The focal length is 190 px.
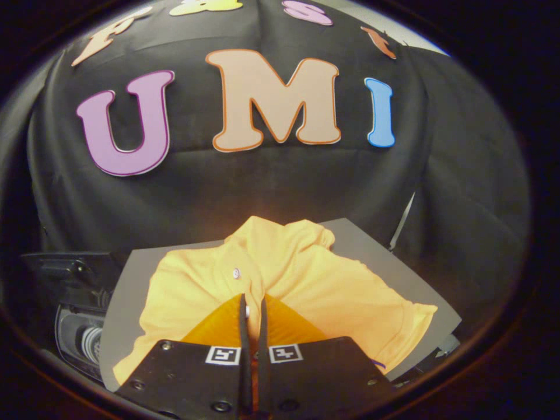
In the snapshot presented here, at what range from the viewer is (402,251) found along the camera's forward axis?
37.69 inches

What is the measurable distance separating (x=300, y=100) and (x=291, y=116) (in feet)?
0.188

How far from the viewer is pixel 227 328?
8.3 cm

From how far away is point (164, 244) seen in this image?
0.528 meters

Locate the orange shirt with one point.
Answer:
[286,280]

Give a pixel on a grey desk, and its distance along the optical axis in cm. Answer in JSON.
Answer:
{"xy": [129, 291], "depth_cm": 16.2}

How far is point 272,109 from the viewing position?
0.390 m

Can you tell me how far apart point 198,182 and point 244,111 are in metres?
0.238

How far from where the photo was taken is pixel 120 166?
1.207 ft

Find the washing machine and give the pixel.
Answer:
(79, 332)

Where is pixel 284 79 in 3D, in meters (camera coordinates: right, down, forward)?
(0.025, -0.360, 0.354)

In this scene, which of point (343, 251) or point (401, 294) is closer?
point (401, 294)

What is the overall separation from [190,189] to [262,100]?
0.318 meters

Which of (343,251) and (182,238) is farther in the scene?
(182,238)

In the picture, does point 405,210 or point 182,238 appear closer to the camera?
point 182,238

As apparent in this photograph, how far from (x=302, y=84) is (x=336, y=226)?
0.393 metres

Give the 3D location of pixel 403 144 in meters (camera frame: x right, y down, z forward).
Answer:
(0.485, -0.290, 0.580)

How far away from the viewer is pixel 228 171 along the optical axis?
46.4 centimetres

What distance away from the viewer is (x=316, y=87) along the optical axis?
0.389 metres

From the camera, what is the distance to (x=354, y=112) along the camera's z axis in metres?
0.461
